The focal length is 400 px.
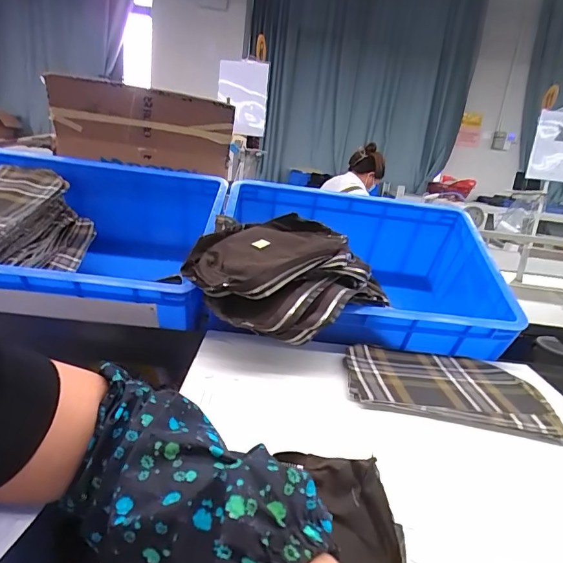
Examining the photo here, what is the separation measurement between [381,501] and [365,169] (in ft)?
6.610

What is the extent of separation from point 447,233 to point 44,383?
84.8cm

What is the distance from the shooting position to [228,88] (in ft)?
6.025

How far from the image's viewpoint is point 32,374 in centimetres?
28.5

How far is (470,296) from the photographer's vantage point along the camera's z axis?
2.659ft

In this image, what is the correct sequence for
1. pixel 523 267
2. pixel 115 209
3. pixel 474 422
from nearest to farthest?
pixel 474 422, pixel 115 209, pixel 523 267

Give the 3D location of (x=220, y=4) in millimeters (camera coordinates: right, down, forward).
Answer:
(-313, -1432, 2061)

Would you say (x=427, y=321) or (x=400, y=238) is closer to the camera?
(x=427, y=321)

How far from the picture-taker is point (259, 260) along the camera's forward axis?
59.8cm

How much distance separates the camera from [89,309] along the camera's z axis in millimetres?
625

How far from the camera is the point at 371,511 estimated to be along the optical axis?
32.2cm

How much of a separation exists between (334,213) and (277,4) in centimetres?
208.5

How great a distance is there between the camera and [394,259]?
969 mm

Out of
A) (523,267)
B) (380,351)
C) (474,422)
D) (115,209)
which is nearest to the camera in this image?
(474,422)

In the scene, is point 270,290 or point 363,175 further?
point 363,175

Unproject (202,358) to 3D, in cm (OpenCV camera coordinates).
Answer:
(-11.0, 10.7, 56.6)

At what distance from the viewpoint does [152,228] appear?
0.882m

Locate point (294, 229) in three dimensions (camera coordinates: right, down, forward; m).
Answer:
(0.023, -0.094, 0.723)

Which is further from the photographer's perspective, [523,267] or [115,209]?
[523,267]

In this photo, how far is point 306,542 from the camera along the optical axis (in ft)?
0.681

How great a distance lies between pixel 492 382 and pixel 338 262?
0.284 m

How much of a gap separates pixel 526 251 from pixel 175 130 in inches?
36.06

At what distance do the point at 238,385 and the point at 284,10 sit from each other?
2.386m
